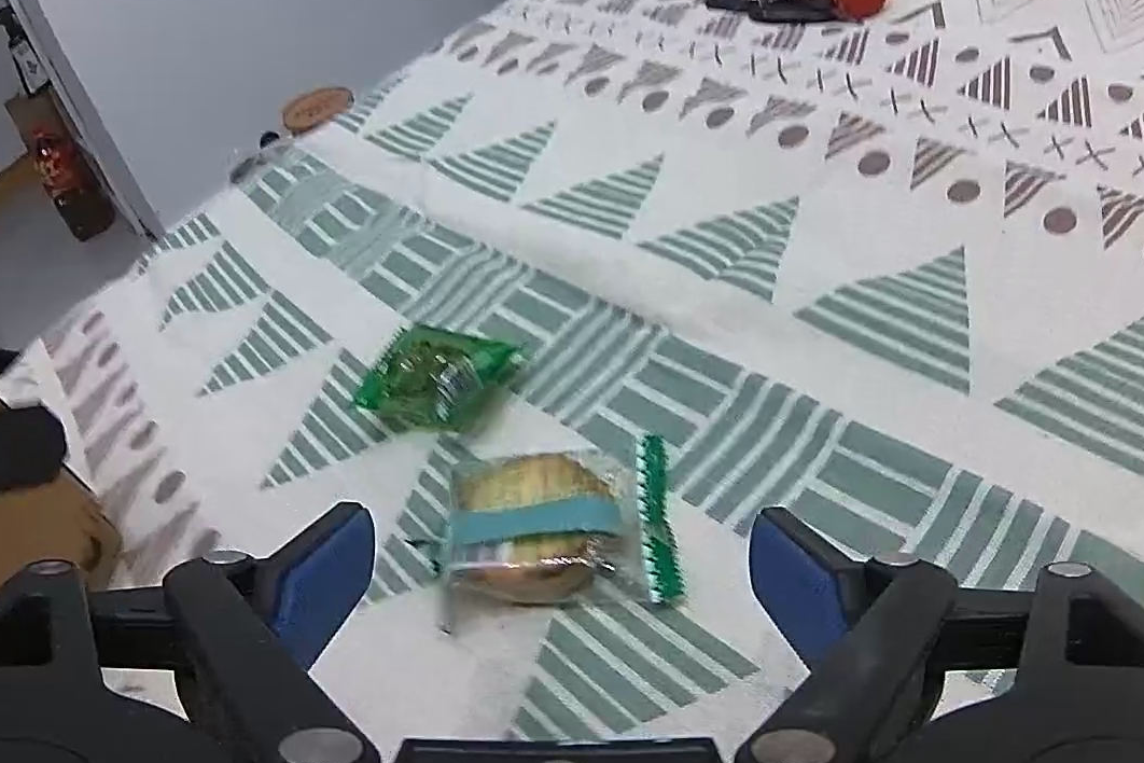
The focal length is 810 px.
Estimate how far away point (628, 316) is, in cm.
32.3
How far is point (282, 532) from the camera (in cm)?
29.0
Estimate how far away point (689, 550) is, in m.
0.235
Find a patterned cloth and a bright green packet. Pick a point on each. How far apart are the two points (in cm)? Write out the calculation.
Patterned cloth: pixel (1006, 277), depth ~ 27.3 cm
Bright green packet: pixel (431, 378), depth ~ 29.7 cm
Gap in the image plane ~ 22.1 cm
Depth gap = 29.7 - 27.3 = 2.4 cm
Straight-line distance = sqrt(gap in the image plane**2 + depth gap**2) = sqrt(22.1**2 + 2.4**2) = 22.2 cm
